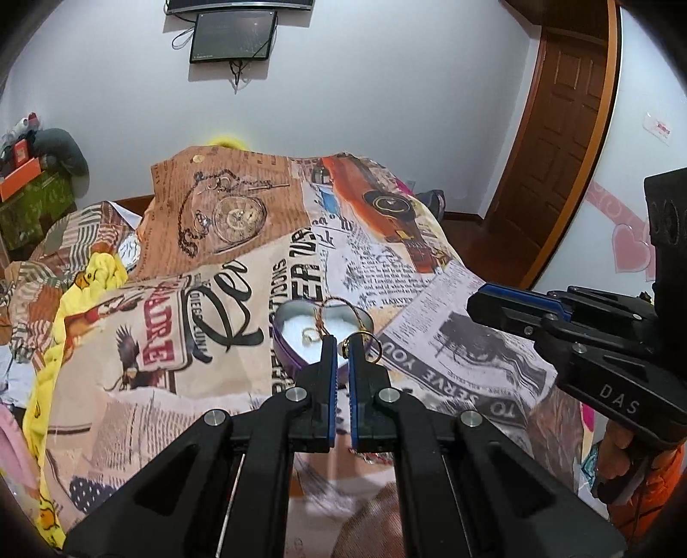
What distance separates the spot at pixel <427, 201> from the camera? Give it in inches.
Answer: 62.7 inches
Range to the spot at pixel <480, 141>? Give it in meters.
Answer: 1.646 meters
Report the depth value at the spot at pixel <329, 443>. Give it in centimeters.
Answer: 6.7 centimeters
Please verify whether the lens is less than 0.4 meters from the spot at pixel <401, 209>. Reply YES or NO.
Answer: NO
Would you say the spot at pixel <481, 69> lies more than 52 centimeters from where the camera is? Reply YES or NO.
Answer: YES
